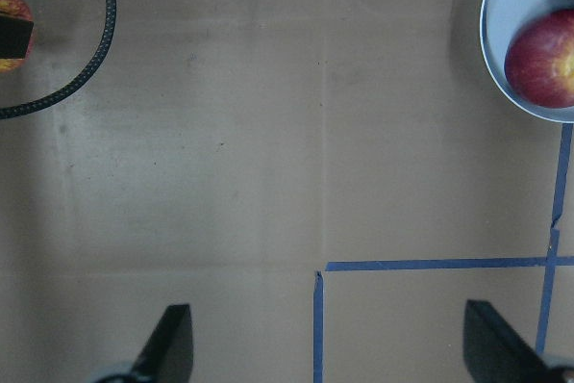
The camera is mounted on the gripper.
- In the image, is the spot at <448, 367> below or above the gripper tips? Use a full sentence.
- In the image, the spot at <448, 367> is below the gripper tips.
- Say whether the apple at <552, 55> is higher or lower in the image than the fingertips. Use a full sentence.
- In the image, the apple at <552, 55> appears higher than the fingertips.
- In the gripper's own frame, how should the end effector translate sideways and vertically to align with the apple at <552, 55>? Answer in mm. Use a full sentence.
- In the gripper's frame, pointing the fingers straight at the apple at <552, 55> calls for a shift of 188 mm to the right and 116 mm up.
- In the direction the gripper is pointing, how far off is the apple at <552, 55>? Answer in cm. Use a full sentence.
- The along-axis distance from the fingertips to the apple at <552, 55> works out to 19.2 cm.
